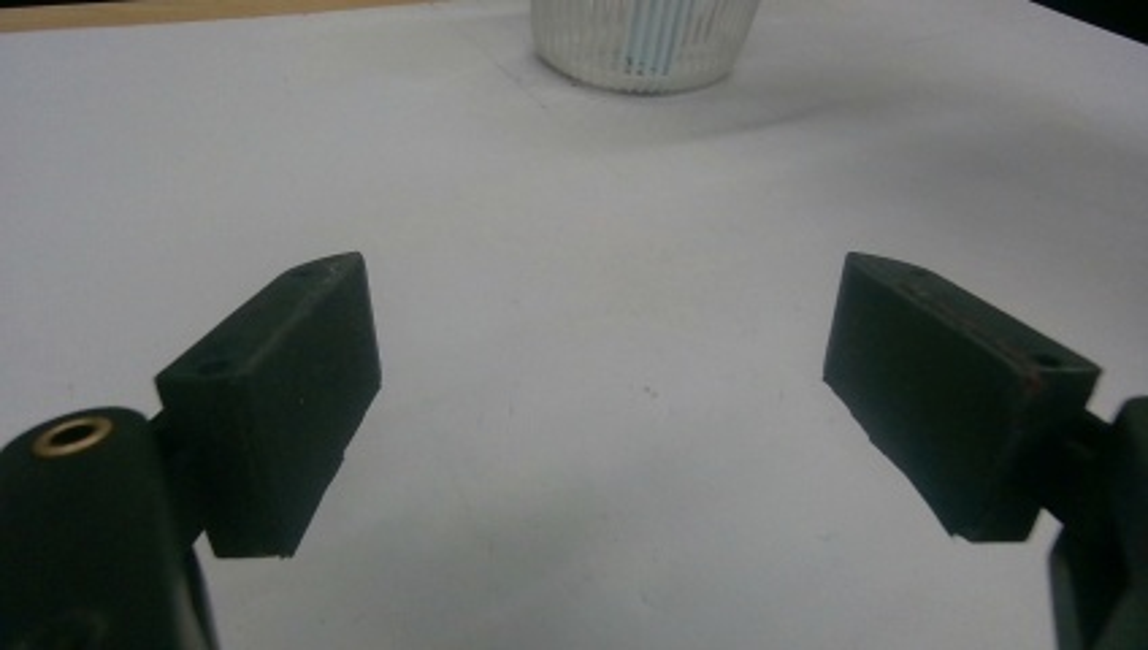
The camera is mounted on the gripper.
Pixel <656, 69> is 17 millimetres above the table.
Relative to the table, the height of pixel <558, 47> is 18 millimetres.
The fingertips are 68 millimetres off the table.
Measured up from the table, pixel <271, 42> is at 0 millimetres.
